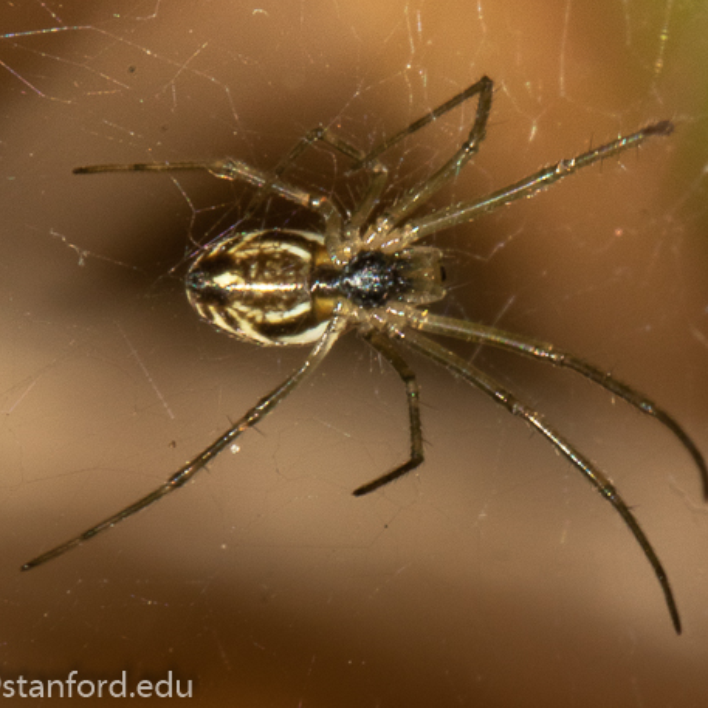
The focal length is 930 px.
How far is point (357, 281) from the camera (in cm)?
2.1
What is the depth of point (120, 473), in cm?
1.9
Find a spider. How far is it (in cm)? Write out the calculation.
Pixel: (380, 295)
Endpoints: (78, 169), (696, 448)
Span in the image = sqrt((696 - 78)^2 + (448 - 169)^2) = 678 px
Real span: about 1.5 cm
Distance from the camera = focal length * real span / span in the image = 930 * 1.5 / 678 = 2.1 cm
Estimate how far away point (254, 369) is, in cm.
2.1
